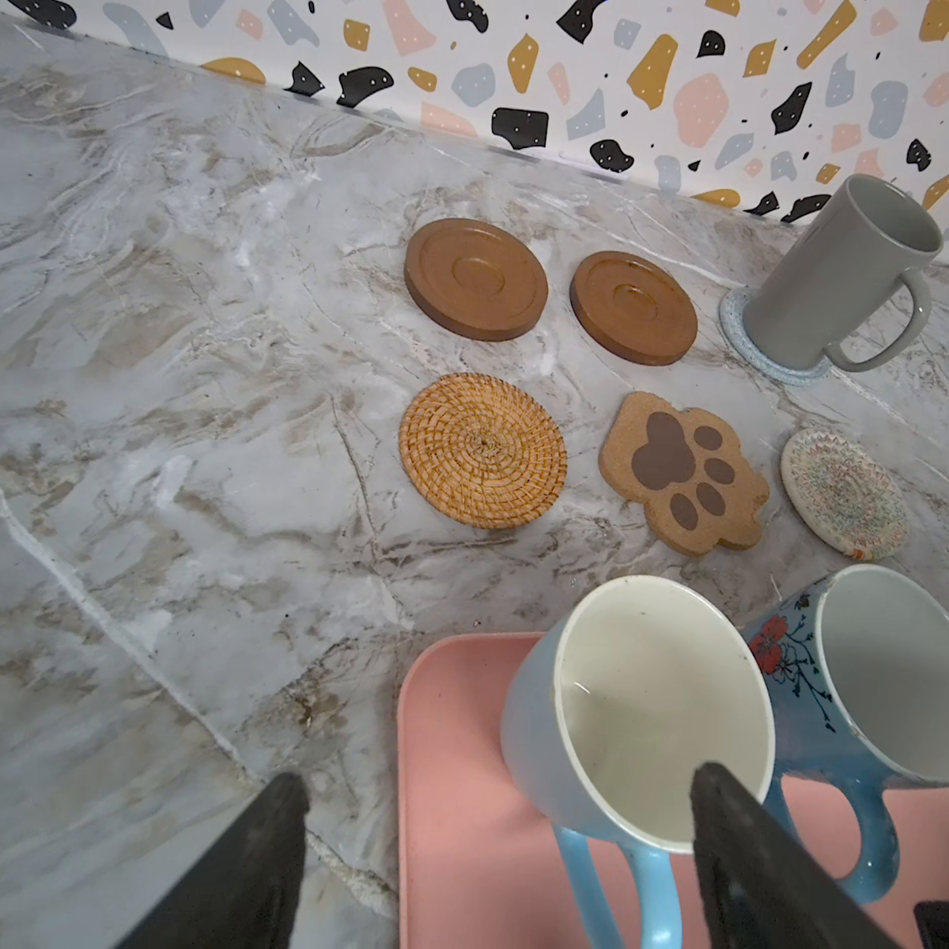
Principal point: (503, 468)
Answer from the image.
1. Give me the position of the flowered light blue mug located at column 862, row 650, taking the gripper's closed fingertip point as the reference, in centimetres along the camera axes (x right, y down, z forward).
(17.2, 1.9, 15.5)
